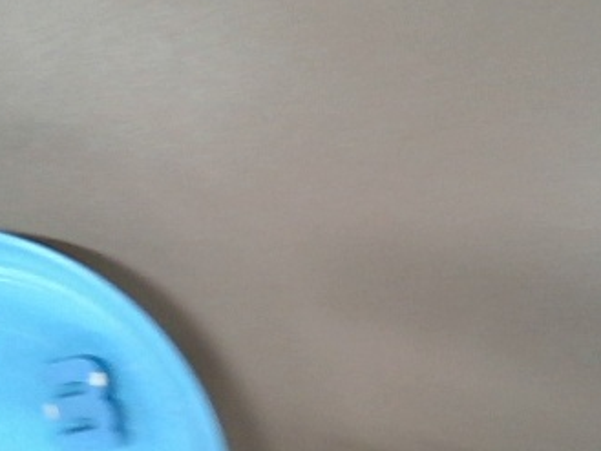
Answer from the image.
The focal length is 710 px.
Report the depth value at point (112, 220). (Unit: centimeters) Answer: 25.6 cm.
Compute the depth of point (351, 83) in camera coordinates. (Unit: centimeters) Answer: 24.8 cm.
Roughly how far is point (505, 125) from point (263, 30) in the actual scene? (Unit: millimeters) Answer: 87 mm.
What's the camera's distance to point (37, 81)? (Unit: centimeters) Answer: 25.4 cm.
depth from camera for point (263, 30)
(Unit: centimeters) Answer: 24.8 cm.
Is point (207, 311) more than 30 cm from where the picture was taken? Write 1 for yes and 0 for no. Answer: 0
